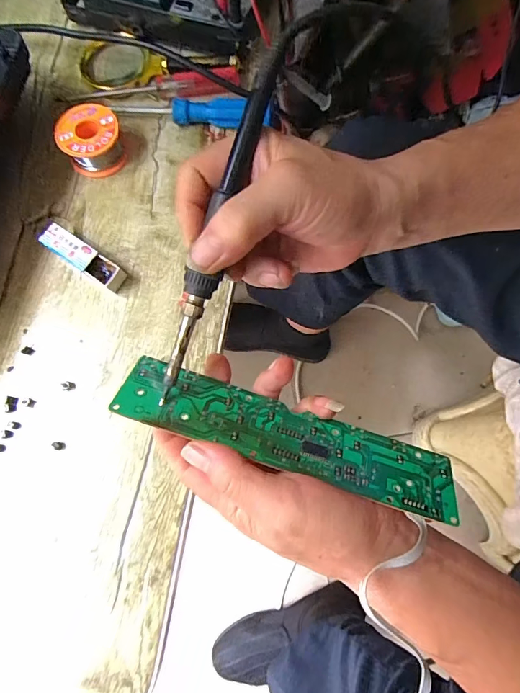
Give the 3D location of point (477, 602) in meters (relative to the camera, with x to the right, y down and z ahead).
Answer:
(0.119, 0.140, 0.221)

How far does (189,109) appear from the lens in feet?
1.20

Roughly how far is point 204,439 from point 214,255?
0.333 ft

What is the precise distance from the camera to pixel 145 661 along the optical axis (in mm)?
272

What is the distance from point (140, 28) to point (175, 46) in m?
0.04

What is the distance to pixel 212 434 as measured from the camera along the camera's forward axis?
23.2 cm

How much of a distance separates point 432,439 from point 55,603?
2.017 ft

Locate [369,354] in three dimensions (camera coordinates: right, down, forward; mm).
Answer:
(219, 17, 810)

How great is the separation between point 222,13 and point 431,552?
45.0 cm

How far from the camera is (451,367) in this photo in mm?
805

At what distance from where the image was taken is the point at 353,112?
74.3cm

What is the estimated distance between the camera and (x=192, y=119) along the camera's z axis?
1.216 ft

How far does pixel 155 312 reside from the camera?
33.3 centimetres

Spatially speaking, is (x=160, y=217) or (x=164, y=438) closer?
(x=164, y=438)

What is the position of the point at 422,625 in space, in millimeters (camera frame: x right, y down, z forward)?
(86, 148, 213)

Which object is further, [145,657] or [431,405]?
[431,405]

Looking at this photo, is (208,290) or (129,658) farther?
(129,658)

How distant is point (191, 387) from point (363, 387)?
0.60 meters

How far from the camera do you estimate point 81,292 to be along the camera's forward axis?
0.34 m

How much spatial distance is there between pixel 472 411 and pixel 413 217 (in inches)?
20.85

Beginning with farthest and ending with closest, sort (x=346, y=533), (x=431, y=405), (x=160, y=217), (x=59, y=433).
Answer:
(x=431, y=405) → (x=160, y=217) → (x=59, y=433) → (x=346, y=533)

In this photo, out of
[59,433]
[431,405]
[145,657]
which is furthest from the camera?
[431,405]

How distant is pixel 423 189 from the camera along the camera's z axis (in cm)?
23.9
